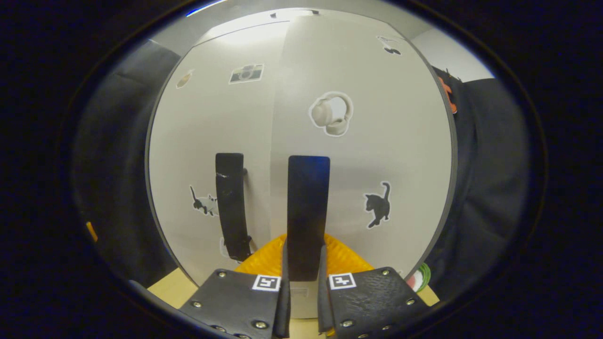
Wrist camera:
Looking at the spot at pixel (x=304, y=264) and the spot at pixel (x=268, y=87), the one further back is the spot at pixel (x=268, y=87).
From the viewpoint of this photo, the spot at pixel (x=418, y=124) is 122 mm away.
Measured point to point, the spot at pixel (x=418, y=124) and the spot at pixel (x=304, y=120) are 124 mm apart.
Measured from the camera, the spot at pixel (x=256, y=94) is 135 mm away.
